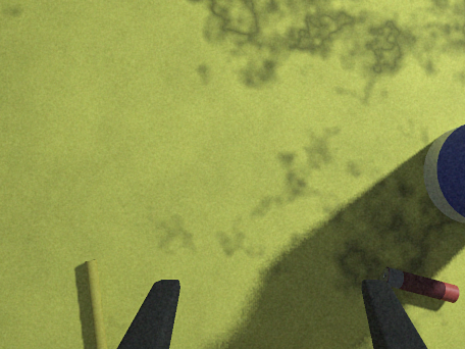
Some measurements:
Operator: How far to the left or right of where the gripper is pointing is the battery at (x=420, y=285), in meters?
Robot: 0.089 m right
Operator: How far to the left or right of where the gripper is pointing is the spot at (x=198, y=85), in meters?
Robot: 0.041 m left
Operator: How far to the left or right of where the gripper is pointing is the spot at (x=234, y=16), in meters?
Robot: 0.021 m left
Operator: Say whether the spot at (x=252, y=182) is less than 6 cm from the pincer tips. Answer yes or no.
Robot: no
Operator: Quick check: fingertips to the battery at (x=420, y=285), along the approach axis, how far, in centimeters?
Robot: approximately 8.5 cm
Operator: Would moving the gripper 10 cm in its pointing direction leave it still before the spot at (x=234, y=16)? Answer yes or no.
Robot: yes
